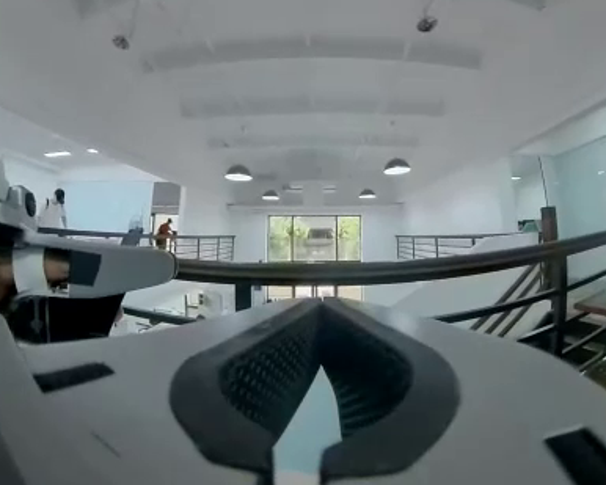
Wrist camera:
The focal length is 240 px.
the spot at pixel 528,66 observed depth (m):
1.7
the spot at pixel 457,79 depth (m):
2.8
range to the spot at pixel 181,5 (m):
1.8
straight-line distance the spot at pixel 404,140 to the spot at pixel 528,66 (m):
3.4
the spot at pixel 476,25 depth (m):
1.7
